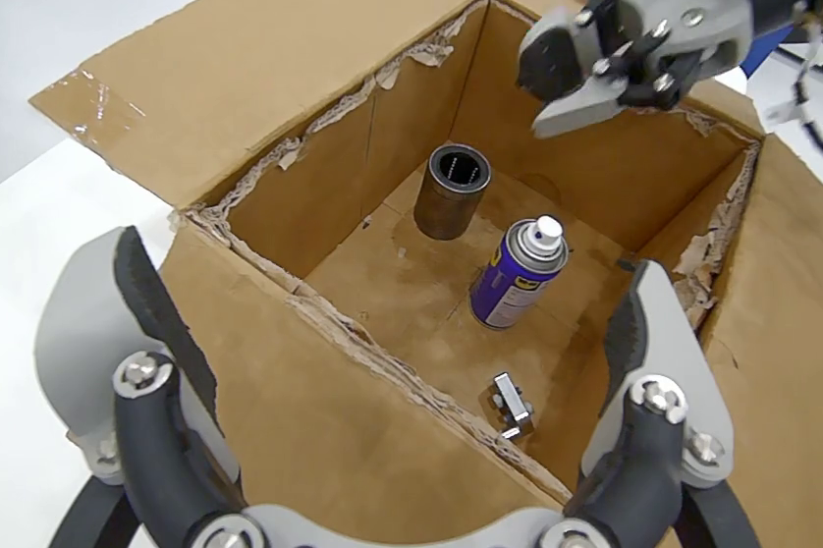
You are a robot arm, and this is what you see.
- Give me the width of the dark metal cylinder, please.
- approx. 5 centimeters
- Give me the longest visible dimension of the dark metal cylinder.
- approx. 8 centimeters
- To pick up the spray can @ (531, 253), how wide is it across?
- approx. 4 centimeters
